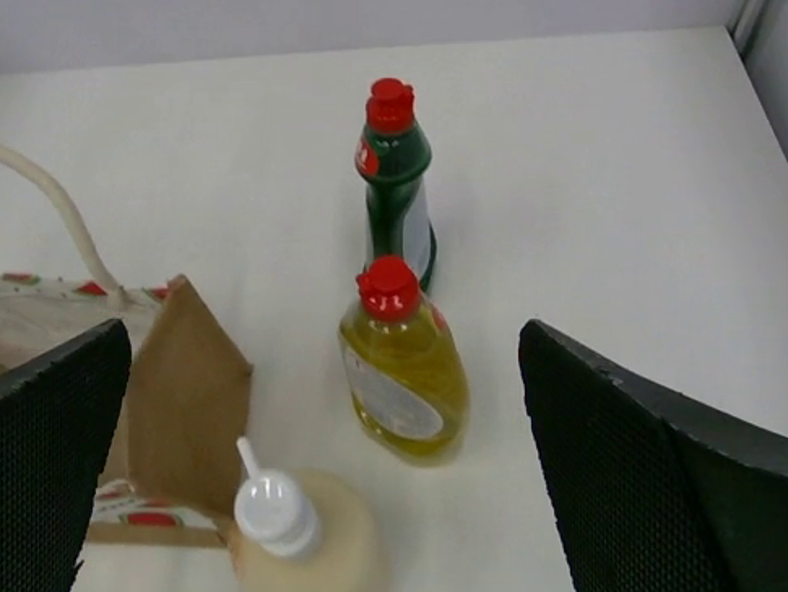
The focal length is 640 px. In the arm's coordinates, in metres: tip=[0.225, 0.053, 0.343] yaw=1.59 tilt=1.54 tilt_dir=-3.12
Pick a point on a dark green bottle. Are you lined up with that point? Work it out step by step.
Dark green bottle: pixel (392, 160)
Going straight down, the gripper lands at: (402, 590)
Error right in the picture: about 0.018 m
Error up in the picture: about 0.218 m
Picture right, in the arm's axes = (cos(yaw), sin(yaw)) = (cos(1.59), sin(1.59)) = (-0.019, 1.000)
Picture up, in the arm's axes = (-sin(yaw), cos(yaw)) = (-1.000, -0.019)
Move = error right * picture right + error up * picture up = 0.018 * (-0.019, 1.000) + 0.218 * (-1.000, -0.019) = (-0.218, 0.014) m
Target = tip + move = (0.225, 0.053) + (-0.218, 0.014) = (0.007, 0.067) m
Length of the move = sqrt((-0.218)^2 + 0.014^2) = 0.218 m
Lined up (within 0.02 m)? 0.218 >= 0.02, so no
